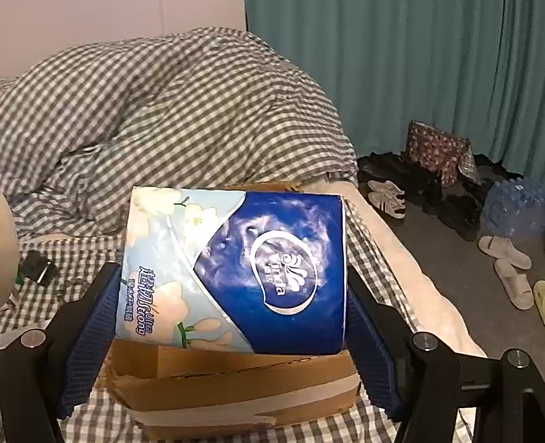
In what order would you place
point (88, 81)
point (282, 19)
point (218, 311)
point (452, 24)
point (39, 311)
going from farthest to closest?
point (452, 24) → point (282, 19) → point (88, 81) → point (39, 311) → point (218, 311)

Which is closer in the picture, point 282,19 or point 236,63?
point 236,63

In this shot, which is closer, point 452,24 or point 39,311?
point 39,311

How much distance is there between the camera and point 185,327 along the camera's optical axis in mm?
99

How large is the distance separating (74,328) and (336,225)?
80 mm

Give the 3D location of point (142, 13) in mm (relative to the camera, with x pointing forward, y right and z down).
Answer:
(1106, -486, -789)

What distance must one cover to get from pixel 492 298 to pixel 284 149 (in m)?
1.129

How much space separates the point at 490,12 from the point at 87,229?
7.104 ft

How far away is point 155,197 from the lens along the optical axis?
0.351 ft

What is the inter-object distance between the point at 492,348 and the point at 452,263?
443 mm

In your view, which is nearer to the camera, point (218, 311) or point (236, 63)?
point (218, 311)

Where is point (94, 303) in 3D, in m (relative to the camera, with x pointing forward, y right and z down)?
(0.084, -0.046, 0.023)

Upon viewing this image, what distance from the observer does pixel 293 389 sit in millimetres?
272

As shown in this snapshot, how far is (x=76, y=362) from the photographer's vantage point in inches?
2.68

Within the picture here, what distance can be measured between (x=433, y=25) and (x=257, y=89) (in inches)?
56.63

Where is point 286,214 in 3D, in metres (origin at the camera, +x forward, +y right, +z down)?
(0.107, 0.004, -0.002)

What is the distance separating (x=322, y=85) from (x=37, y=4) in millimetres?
1304

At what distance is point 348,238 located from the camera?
57.7 cm

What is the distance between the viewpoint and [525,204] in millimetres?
1327

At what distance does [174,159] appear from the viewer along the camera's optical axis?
0.561 meters

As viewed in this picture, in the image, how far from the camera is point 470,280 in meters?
1.275

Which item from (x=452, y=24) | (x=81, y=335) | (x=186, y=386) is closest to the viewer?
(x=81, y=335)

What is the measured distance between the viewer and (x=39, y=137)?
500 millimetres
